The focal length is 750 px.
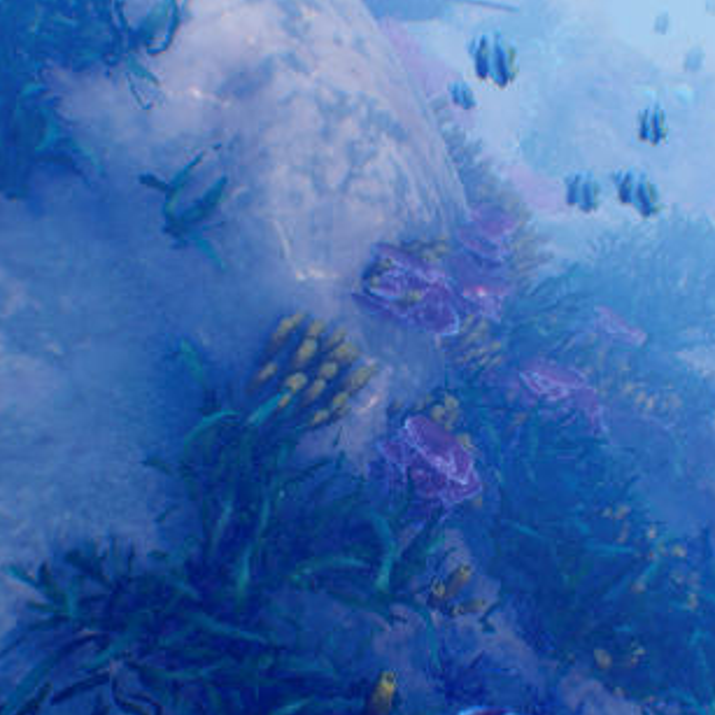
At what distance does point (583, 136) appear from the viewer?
22480 millimetres

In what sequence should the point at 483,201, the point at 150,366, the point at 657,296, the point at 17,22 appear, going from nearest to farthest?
1. the point at 150,366
2. the point at 17,22
3. the point at 483,201
4. the point at 657,296

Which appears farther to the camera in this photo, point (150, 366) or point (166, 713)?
point (150, 366)

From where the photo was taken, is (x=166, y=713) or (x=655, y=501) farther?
(x=655, y=501)

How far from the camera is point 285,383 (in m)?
7.43

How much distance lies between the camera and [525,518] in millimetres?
7652

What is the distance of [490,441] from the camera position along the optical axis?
9.12 metres

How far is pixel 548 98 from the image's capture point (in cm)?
2360

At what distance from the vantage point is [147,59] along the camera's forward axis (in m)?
8.67

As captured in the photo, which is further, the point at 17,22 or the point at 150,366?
the point at 17,22

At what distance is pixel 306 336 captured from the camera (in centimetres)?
782

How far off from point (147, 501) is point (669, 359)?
9.75 m

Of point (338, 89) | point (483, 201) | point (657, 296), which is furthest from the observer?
point (657, 296)

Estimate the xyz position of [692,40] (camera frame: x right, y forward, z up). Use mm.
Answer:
(12794, 28666, 11754)

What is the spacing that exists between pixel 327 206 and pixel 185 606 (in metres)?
4.92

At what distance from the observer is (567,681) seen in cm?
671

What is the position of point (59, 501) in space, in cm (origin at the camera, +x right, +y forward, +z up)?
(-238, 620, -121)

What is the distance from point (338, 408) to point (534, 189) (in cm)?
1301

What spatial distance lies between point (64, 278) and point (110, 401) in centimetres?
139

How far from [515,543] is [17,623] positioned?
4581mm

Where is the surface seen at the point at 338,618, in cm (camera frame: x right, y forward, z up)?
(-15, 650, -237)

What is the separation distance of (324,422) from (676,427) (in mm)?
6347

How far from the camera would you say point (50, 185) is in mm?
7977
